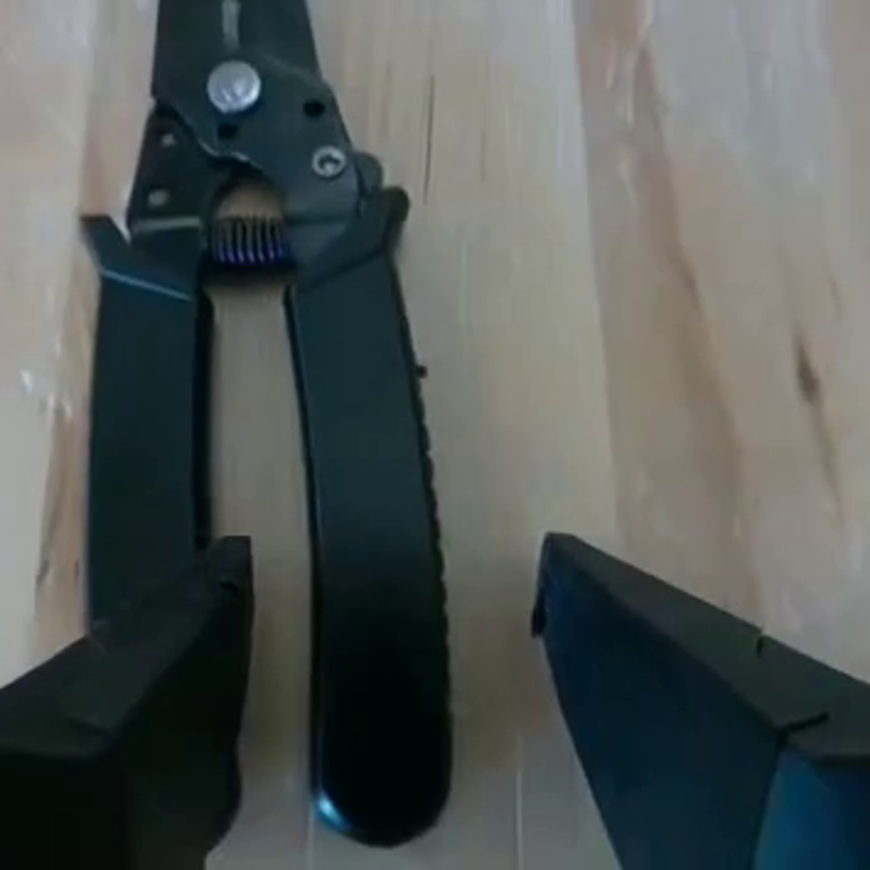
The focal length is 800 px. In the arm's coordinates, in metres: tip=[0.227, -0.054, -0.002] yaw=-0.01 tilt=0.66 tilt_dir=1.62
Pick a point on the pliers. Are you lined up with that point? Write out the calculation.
Pliers: pixel (372, 478)
Where the gripper would land if lowered straight down: (408, 573)
Error right in the picture: about -0.004 m
Error up in the picture: about 0.013 m
Picture right, in the arm's axes = (cos(yaw), sin(yaw)) = (cos(-0.01), sin(-0.01)) = (1.000, -0.010)
Picture up, in the arm's axes = (-sin(yaw), cos(yaw)) = (0.010, 1.000)
Move = error right * picture right + error up * picture up = -0.004 * (1.000, -0.010) + 0.013 * (0.010, 1.000) = (-0.004, 0.013) m
Goal = tip + move = (0.227, -0.054) + (-0.004, 0.013) = (0.223, -0.041) m
Distance to move = sqrt((-0.004)^2 + 0.013^2) = 0.014 m
Lined up (within 0.02 m)? 0.014 < 0.02, so yes
